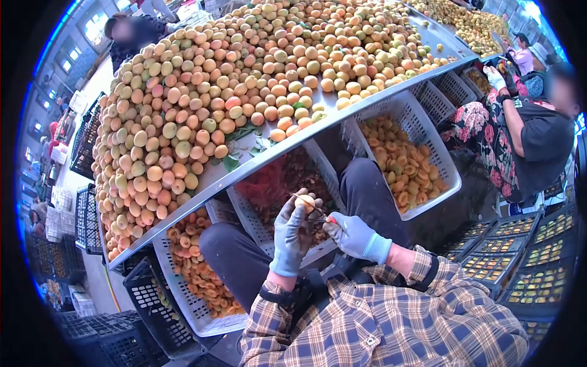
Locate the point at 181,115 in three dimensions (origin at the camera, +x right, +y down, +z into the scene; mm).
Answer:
(-345, -174, 426)

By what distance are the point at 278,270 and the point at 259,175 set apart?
0.52 metres

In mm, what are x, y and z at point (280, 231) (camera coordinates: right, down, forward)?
(-45, 103, 351)

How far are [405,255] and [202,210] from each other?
29.16 inches

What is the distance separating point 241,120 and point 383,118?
70.7cm

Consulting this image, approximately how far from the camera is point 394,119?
892mm

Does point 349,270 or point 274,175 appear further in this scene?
point 274,175

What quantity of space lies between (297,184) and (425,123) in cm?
63.3

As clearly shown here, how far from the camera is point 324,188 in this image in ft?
2.70

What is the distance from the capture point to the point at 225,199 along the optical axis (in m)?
0.84

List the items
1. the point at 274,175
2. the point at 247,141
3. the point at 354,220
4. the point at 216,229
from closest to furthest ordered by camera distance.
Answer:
1. the point at 354,220
2. the point at 216,229
3. the point at 247,141
4. the point at 274,175

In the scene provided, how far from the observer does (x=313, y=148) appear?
0.69 meters

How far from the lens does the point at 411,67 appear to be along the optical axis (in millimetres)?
536

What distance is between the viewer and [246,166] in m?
0.45

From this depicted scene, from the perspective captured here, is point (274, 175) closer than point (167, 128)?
No

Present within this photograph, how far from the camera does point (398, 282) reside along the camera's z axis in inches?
13.23

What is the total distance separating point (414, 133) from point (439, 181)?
10.56 inches

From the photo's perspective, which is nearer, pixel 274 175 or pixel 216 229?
pixel 216 229

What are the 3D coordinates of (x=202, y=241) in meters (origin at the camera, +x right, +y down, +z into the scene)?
(-0.242, 0.150, 0.380)

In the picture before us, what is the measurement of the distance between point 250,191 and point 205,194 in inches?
11.63

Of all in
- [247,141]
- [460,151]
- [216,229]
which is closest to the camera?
[216,229]

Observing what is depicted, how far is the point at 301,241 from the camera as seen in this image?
35.8 centimetres

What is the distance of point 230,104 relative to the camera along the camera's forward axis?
50.4cm
